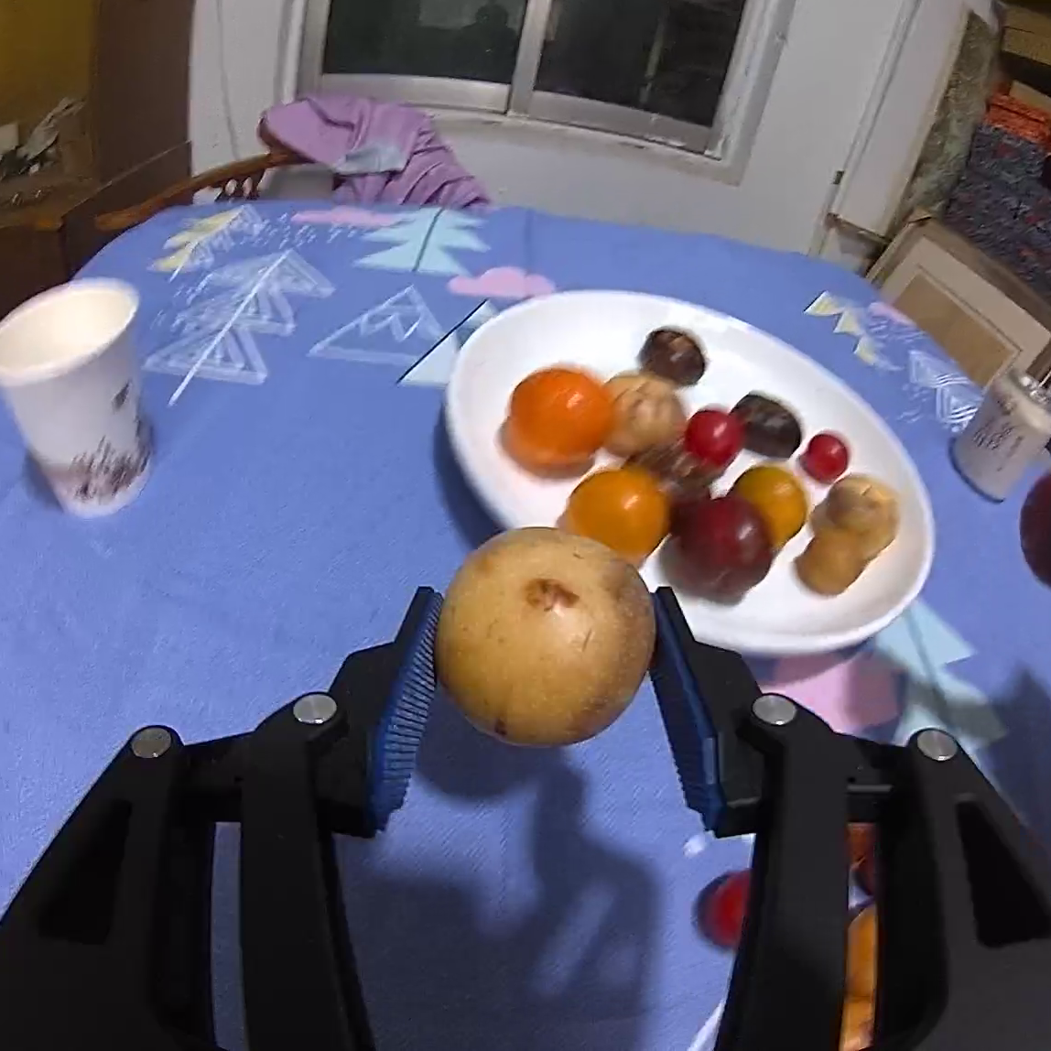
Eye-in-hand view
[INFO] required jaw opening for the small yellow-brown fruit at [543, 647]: 4.0 cm
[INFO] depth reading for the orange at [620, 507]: 20.3 cm
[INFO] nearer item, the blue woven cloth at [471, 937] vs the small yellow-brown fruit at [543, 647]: The small yellow-brown fruit
